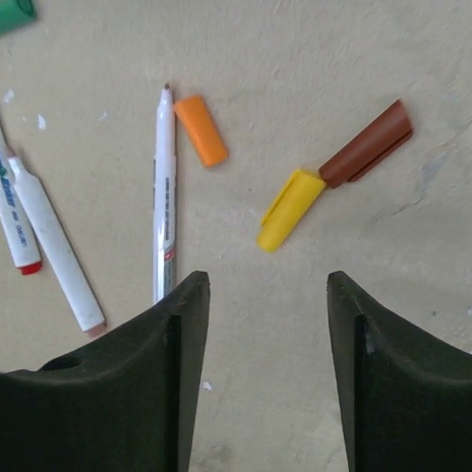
If this image were rotated 180 degrees, on which side of the dark red-brown cap at (389,130) would the yellow cap at (304,186) be, left or right?

Right

Would taping a card over the right half of the image leave the green cap at (5,14) mostly uncovered?

Yes

Holding the dark red-brown cap at (389,130) still, which way must the gripper be shifted, left or right as the camera sees it, to end up at the dark red-brown cap at (389,130)?

Right

If a robot sorting these two by position mixed up its rule and ordered them right-to-left instead of left-to-right, which comes first, the yellow cap at (304,186) or the orange cap at (190,110)?

The yellow cap

